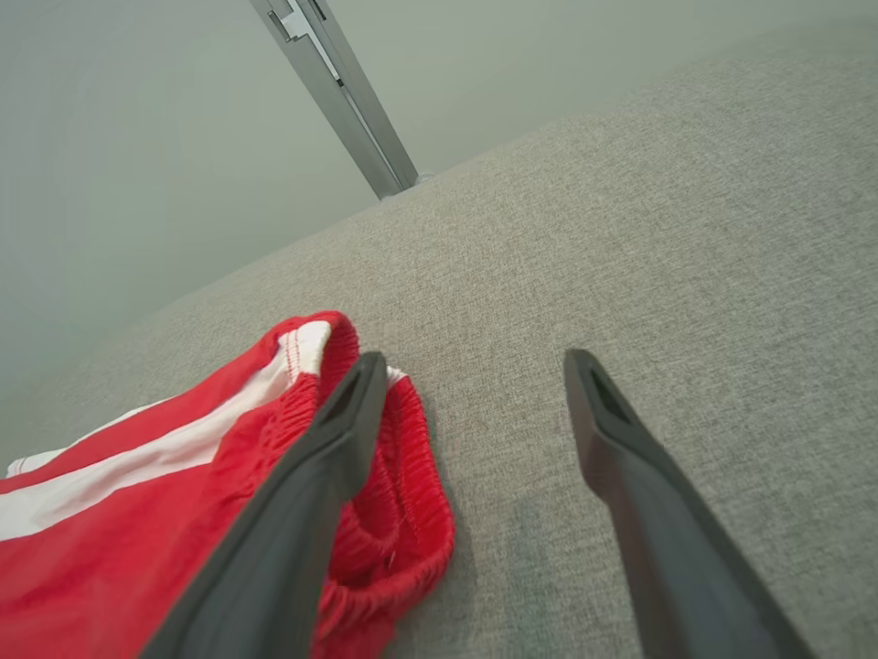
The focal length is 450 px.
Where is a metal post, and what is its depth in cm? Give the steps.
Pixel: (341, 92)
Edge pixels: (316, 103), (363, 72)
Apparent size = √((363 - 316)² + (103 - 72)²) = 56 px
Actual size ≈ 6.7 cm
Depth = focal length · actual size / apparent size = 450 · 6.7 / 56 = 53.8 cm
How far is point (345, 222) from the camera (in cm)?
35.4
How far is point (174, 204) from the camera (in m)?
0.588
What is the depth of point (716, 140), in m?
0.222
